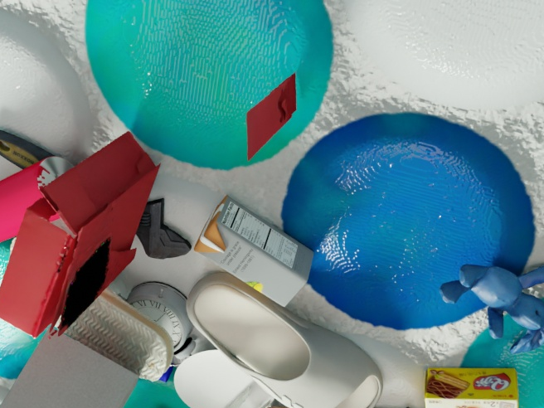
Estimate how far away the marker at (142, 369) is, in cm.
102.4
